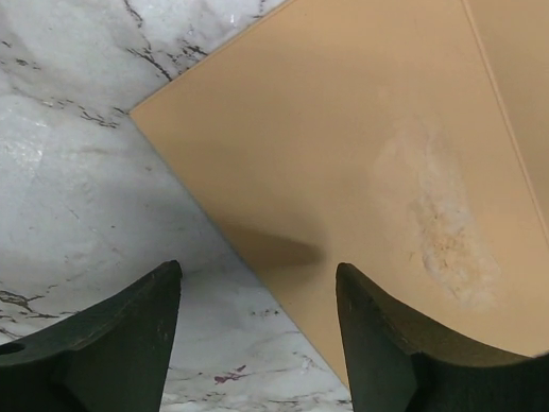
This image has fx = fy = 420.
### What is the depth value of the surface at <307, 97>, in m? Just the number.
0.138

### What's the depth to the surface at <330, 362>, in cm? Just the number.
18.0

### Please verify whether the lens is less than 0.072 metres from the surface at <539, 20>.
no

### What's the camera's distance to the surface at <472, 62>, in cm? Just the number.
14.3

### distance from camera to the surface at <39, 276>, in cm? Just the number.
14.4

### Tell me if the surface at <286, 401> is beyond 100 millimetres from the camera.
yes

